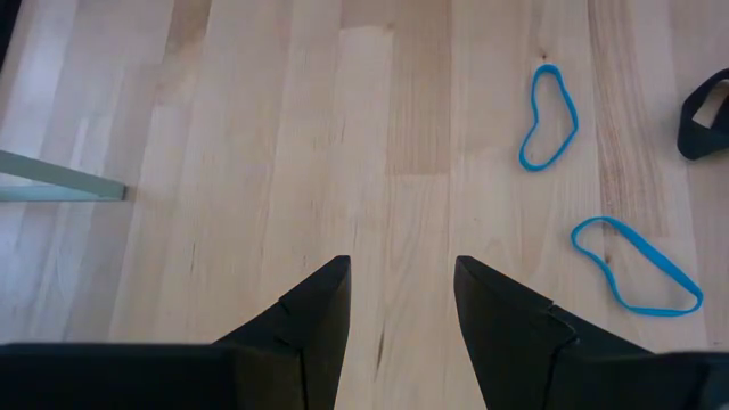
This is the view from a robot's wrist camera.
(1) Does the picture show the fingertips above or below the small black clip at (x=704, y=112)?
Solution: below
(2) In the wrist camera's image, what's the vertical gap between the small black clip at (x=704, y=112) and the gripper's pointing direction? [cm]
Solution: up 3.5
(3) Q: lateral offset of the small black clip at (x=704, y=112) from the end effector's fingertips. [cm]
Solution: right 19.5
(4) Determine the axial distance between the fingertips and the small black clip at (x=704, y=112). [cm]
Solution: 13.4
